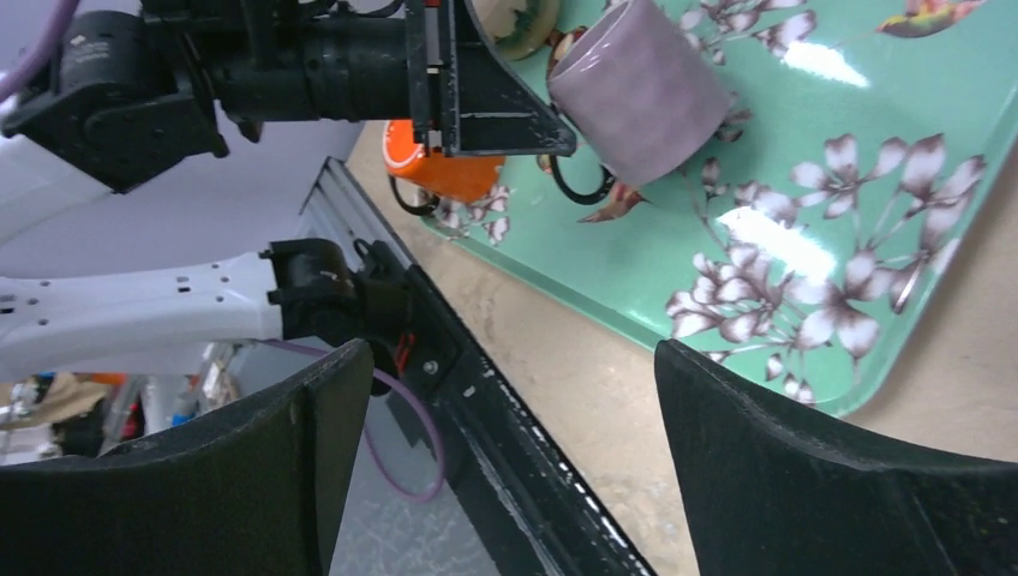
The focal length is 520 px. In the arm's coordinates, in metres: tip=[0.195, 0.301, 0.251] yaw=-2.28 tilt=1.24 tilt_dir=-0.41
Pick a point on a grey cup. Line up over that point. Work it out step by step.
Grey cup: pixel (638, 90)
Spot straight below the gripper: (766, 386)
Gap right in the image ~ -0.024 m
Gap up in the image ~ 0.168 m
Image right, in the arm's axes = (cos(yaw), sin(yaw)) = (cos(-2.28), sin(-2.28)) = (-0.651, -0.759)
Image up, in the arm's axes = (-sin(yaw), cos(yaw)) = (0.759, -0.651)
Move = gap right * image right + gap up * image up = -0.024 * (-0.651, -0.759) + 0.168 * (0.759, -0.651) = (0.143, -0.091) m
Target = tip + move = (0.195, 0.301) + (0.143, -0.091) = (0.338, 0.210) m
Length of the move = sqrt(0.143**2 + (-0.091)**2) = 0.169 m
Lined up before the move (within 0.02 m)? 0.169 >= 0.02, so no
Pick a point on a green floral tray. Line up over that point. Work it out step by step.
Green floral tray: pixel (772, 257)
Spot straight below the gripper: (766, 386)
Gap right in the image ~ 0.013 m
Gap up in the image ~ 0.080 m
Image right, in the arm's axes = (cos(yaw), sin(yaw)) = (cos(-2.28), sin(-2.28)) = (-0.651, -0.759)
Image up, in the arm's axes = (-sin(yaw), cos(yaw)) = (0.759, -0.651)
Move = gap right * image right + gap up * image up = 0.013 * (-0.651, -0.759) + 0.080 * (0.759, -0.651) = (0.052, -0.062) m
Target = tip + move = (0.195, 0.301) + (0.052, -0.062) = (0.247, 0.239) m
Length of the move = sqrt(0.052**2 + (-0.062)**2) = 0.081 m
Lined up before the move (within 0.02 m)? 0.081 >= 0.02, so no
